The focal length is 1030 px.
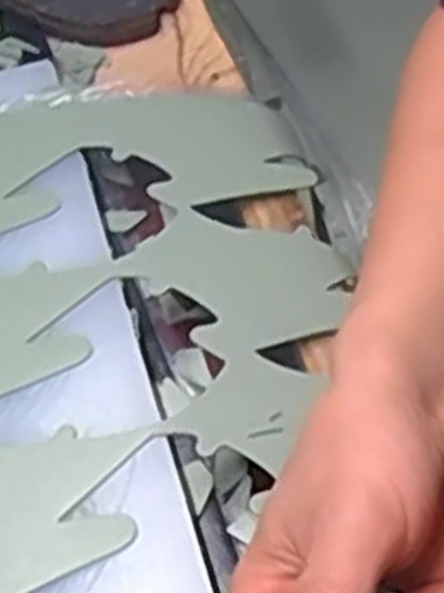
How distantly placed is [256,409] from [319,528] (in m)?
0.18

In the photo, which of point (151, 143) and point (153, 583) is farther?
point (151, 143)

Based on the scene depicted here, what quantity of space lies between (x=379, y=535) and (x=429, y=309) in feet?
0.30

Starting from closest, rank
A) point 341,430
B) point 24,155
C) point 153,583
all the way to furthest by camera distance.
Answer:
1. point 341,430
2. point 153,583
3. point 24,155

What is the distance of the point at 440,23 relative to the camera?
0.42 meters

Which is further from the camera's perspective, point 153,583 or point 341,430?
point 153,583

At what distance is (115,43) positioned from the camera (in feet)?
2.25

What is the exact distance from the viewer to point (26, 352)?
18.87 inches

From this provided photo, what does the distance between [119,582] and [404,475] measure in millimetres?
169

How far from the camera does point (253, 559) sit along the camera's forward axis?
29.9 cm

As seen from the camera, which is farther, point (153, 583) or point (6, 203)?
point (6, 203)

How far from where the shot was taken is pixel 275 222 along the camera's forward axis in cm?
55.1

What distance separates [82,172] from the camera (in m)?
0.56

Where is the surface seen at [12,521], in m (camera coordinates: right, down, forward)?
(-0.086, 0.092, 0.425)

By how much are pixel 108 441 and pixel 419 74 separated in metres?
0.20

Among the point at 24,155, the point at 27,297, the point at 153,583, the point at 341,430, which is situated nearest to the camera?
the point at 341,430

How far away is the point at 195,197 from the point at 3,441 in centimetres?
16.9

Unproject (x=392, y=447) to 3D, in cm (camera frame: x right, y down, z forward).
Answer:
(4.7, 4.2, 28.8)

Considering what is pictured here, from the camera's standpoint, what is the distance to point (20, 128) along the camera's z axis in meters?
0.57

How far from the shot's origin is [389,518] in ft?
0.88

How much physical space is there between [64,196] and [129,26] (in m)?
0.19

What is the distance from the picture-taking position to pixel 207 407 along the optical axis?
454 mm

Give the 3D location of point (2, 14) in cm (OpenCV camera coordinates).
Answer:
(-15.2, -19.5, 70.8)
